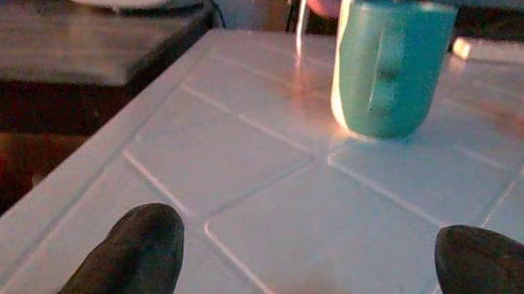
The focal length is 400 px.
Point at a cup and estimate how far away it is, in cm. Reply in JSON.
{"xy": [393, 41], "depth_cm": 24.1}
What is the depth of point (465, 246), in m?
0.09
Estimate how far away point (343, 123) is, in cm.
30.5
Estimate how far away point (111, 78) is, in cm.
42.7
